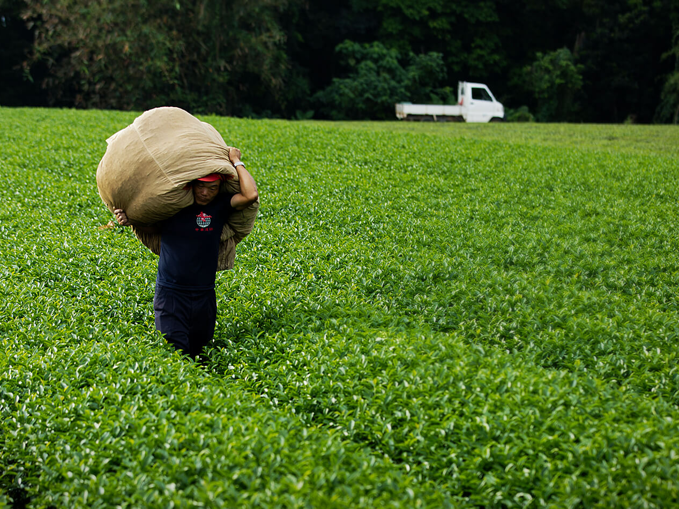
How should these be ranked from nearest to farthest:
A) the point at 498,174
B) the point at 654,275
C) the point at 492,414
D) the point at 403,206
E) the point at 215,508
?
the point at 215,508 < the point at 492,414 < the point at 654,275 < the point at 403,206 < the point at 498,174

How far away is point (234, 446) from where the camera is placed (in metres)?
3.61

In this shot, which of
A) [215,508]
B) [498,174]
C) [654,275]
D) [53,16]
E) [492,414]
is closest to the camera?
[215,508]

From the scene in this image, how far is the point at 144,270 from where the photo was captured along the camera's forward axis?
7117mm

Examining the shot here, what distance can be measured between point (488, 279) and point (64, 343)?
14.3ft

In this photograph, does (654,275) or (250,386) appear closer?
(250,386)

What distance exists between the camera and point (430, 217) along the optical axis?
31.4 feet

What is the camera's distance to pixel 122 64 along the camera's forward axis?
85.3 ft

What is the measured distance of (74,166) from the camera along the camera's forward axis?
12388 millimetres

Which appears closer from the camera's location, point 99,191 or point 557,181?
point 99,191

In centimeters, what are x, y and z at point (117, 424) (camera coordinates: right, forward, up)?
(-132, 381, -101)

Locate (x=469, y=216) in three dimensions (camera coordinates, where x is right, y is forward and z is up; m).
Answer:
(1.94, 9.61, 0.57)

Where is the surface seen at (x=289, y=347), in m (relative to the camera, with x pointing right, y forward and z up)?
(-0.40, 5.20, -0.76)

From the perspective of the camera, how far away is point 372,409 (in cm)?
422

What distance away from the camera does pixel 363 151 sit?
13946mm

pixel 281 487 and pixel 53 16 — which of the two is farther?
pixel 53 16

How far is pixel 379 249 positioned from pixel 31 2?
24.3m

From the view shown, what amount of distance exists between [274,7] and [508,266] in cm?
2540

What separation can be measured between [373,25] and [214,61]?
13962 millimetres

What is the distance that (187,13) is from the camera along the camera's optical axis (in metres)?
26.2

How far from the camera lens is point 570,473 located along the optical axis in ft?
11.9

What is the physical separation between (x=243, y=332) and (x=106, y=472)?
2.15m

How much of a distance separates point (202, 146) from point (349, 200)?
5.55 meters
